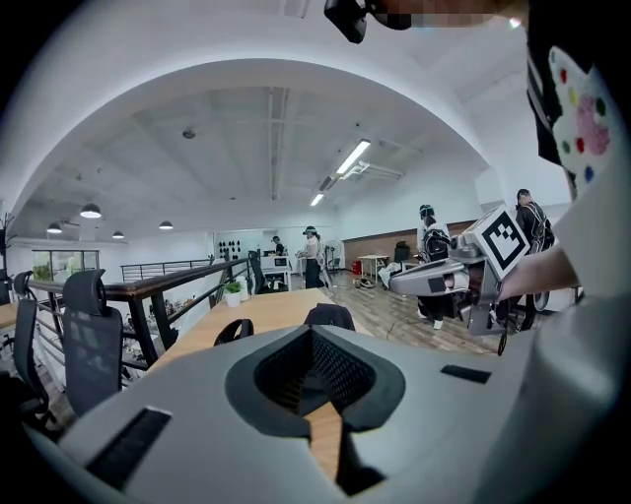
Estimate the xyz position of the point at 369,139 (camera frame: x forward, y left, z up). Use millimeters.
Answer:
(2359, -1070, 2175)

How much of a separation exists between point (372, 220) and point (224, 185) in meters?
5.335

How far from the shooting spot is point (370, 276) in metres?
4.994

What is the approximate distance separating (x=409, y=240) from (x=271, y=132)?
13.324ft

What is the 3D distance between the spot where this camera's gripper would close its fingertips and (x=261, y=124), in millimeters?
3494

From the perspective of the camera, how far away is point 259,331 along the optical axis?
61.3 cm

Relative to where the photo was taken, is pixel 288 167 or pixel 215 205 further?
pixel 215 205

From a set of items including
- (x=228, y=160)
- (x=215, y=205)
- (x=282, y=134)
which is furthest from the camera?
(x=215, y=205)

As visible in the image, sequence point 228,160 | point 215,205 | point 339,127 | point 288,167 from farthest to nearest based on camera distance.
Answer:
1. point 215,205
2. point 288,167
3. point 228,160
4. point 339,127

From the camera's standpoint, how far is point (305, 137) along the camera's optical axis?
9.093ft

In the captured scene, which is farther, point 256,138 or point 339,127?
point 256,138

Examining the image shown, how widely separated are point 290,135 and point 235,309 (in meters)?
3.179

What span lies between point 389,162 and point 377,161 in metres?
0.362

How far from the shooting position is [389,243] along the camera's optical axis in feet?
13.753

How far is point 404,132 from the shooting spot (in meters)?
2.338

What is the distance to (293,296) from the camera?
112.3 cm

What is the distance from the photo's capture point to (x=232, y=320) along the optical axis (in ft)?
2.352

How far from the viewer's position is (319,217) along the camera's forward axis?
645.8 cm

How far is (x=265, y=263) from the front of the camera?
3.085 meters

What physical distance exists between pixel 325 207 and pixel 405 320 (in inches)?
219.92

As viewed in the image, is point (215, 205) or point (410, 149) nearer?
point (410, 149)

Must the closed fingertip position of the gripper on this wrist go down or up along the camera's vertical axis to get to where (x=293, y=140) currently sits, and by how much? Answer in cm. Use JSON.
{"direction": "up", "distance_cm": 254.5}

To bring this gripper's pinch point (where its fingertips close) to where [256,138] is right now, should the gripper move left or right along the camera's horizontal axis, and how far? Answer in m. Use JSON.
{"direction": "left", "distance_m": 1.242}

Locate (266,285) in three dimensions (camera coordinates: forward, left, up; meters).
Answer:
(2.623, 0.861, -0.629)

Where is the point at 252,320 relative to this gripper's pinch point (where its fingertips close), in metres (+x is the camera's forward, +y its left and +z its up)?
(0.614, 0.333, -0.316)

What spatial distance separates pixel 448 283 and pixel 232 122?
3542mm

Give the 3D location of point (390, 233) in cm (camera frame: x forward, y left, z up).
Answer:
(411.4, -230.1, 53.9)
